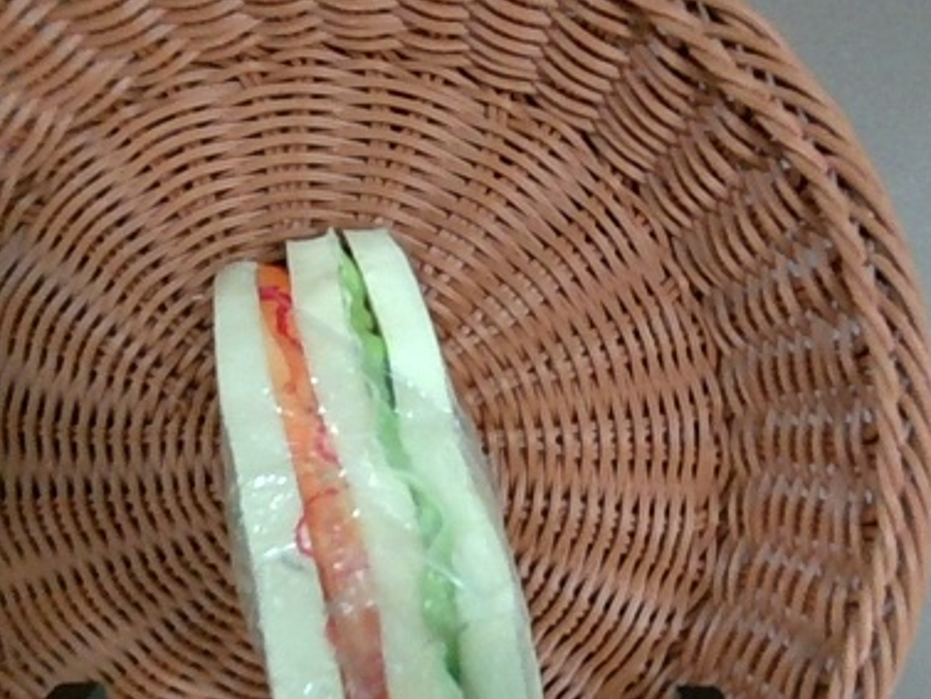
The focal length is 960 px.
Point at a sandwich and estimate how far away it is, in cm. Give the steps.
Pixel: (376, 571)
Opposite edges: (252, 614), (510, 556)
Size in the image = √((510 − 252)² + (614 − 556)²) = 264 px
Real size ≈ 5.1 cm
Distance = focal length × real size / size in the image = 960 × 5.1 / 264 = 18.5 cm
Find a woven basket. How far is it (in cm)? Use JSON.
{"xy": [191, 53], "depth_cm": 24.6}
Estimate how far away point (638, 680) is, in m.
0.273
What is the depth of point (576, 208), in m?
0.255
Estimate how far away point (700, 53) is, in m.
0.209
